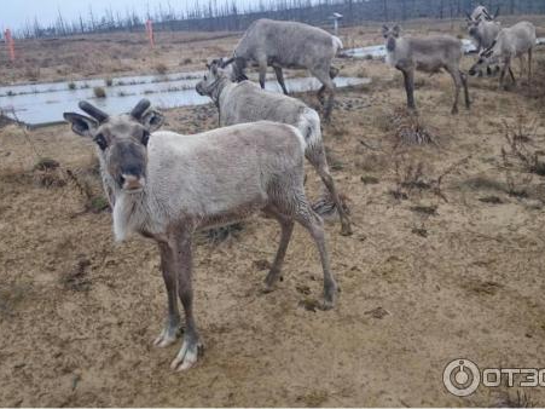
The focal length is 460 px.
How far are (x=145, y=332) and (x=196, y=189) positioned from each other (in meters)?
1.57

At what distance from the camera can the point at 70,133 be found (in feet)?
33.5

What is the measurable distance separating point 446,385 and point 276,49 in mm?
8355

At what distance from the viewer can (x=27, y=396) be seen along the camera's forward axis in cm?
371

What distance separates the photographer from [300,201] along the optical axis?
4676 mm

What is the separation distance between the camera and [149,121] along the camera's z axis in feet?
12.5

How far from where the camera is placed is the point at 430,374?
3.82m

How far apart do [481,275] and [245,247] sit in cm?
279

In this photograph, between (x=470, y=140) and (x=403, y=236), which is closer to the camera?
(x=403, y=236)

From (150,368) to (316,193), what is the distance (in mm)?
4138

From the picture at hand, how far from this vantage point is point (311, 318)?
4.61m

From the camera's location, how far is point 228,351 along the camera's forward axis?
420 centimetres

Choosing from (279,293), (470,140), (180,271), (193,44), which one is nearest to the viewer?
(180,271)

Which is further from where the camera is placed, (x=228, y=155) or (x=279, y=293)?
(x=279, y=293)

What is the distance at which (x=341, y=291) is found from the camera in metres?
5.02

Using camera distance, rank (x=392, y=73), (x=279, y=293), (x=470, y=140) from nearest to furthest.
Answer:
(x=279, y=293) → (x=470, y=140) → (x=392, y=73)

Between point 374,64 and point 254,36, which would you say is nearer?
point 254,36

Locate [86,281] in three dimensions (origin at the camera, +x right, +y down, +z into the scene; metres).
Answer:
(-2.14, 0.88, 5.25)

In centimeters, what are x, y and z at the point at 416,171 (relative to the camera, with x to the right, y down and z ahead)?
(242, -56, 783)

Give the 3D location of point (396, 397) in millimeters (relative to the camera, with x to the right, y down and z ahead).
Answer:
(965, 1496, 3611)

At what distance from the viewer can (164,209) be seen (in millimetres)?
3791

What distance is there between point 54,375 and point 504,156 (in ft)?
25.1

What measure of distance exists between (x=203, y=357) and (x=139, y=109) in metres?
2.22
